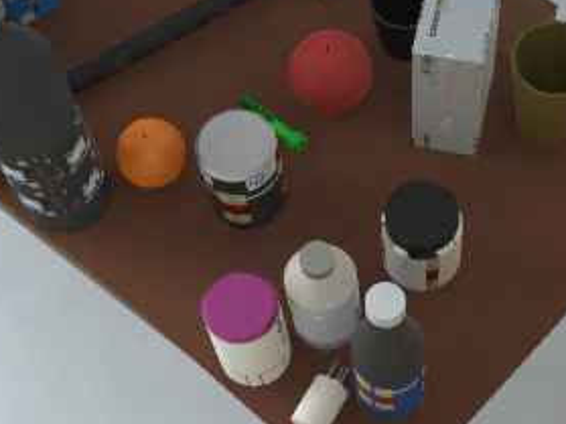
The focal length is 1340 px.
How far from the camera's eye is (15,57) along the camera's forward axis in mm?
1074

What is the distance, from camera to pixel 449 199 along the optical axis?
1.173 metres

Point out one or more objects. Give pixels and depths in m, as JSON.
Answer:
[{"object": "bottle", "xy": [323, 295], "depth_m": 1.130}, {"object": "box", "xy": [455, 57], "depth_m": 1.152}, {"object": "cup", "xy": [552, 69], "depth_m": 1.278}, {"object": "jar", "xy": [420, 236], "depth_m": 1.161}]

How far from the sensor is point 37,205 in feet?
4.104

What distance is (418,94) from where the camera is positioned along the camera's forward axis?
3.995 ft

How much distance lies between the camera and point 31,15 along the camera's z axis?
1.406m

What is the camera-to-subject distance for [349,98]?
4.219 feet

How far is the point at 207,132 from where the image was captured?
120.9cm

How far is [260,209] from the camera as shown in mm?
1249
